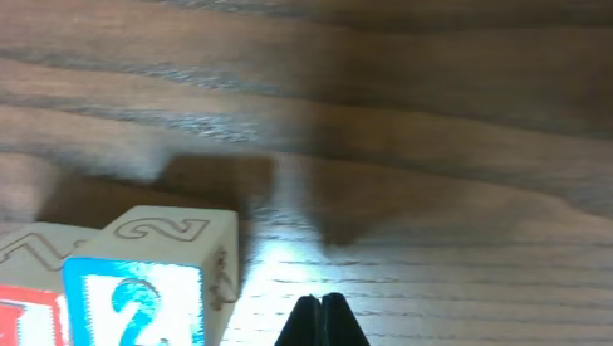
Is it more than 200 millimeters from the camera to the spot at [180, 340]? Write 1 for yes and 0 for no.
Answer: 0
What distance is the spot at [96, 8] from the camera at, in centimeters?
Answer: approx. 10.0 centimeters
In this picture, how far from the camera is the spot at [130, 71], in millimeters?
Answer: approx. 104 millimeters
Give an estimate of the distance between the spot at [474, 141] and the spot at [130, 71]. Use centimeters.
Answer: approx. 8.8 centimeters
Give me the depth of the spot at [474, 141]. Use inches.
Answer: approx. 4.0 inches
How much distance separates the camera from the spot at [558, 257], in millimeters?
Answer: approx. 107 millimeters
